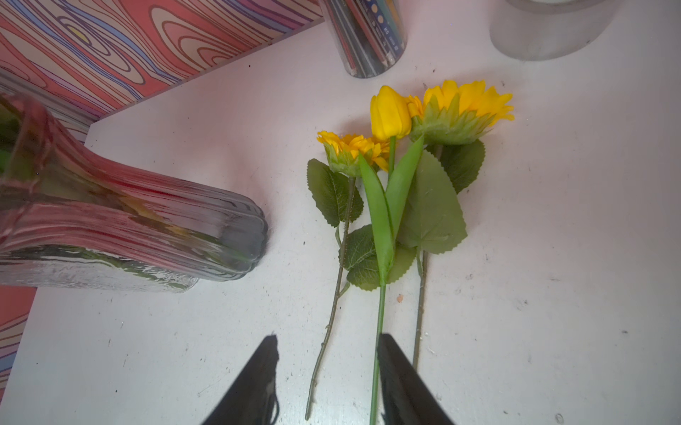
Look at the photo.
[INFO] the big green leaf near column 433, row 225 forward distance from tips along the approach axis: 12 centimetres
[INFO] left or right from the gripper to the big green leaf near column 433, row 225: Right
